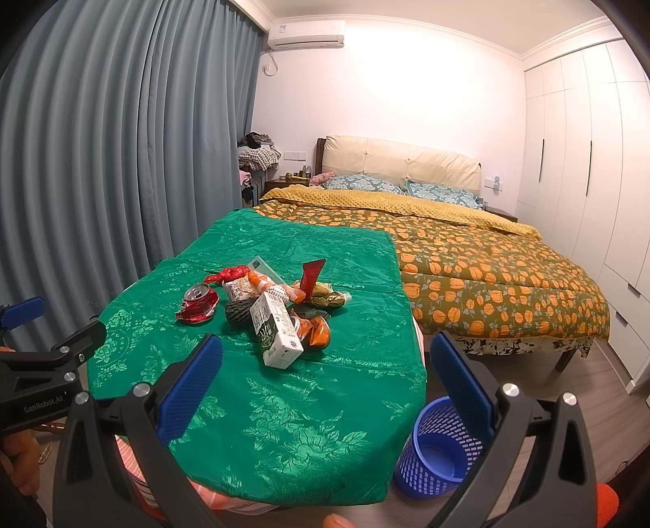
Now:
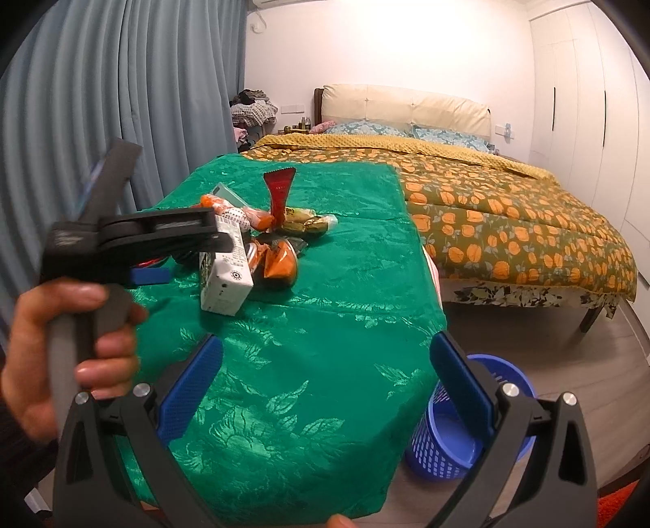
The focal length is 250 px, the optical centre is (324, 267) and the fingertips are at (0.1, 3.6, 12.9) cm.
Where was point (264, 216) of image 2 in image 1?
[299, 294]
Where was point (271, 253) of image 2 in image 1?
[314, 328]
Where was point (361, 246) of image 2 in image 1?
[368, 317]
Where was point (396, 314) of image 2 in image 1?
[394, 369]
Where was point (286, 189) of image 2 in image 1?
[316, 274]
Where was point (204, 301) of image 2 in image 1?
[268, 359]
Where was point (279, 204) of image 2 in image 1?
[311, 285]
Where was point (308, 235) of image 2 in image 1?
[329, 308]
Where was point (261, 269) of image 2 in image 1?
[307, 339]
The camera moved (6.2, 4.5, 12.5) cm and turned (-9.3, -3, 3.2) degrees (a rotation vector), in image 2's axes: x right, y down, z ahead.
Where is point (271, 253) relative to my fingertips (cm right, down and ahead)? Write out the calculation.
Match in image 1: (314, 328)
Lens distortion: small
Corrected for the turn = (314, 328) rotated by (9.3, 3, -3.2) degrees = (329, 286)
Shift in x = 329 - 271 = 58 px
Pixels from centre = 329 - 324 = 5 px
Depth = (focal length * move right - pixels from centre * move ahead) / shift = (250 * 6.2 - 5 * 12.5) / 58 = (1550 - 62.5) / 58 = 1487.5 / 58 = 25.6 cm
Right of the camera ~ -5.6 cm
Down from the camera ~ -1.5 cm
Offset = (right, down, depth) - fingertips = (-5.6, -1.5, 25.6) - (0.1, 3.6, 12.9) = (-5.7, -5.1, 12.7) cm
Between the fingers? no
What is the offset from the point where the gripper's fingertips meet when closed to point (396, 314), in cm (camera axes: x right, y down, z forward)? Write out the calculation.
Match in image 1: (394, 369)
Lens distortion: too large to triangulate
Depth by eye ~ 23.9 cm
Right of the camera ~ 7.2 cm
Down from the camera ~ 4.8 cm
Offset = (right, down, depth) - fingertips = (7.2, 4.8, 23.9) - (0.1, 3.6, 12.9) = (7.1, 1.2, 11.0) cm
Between the fingers? no
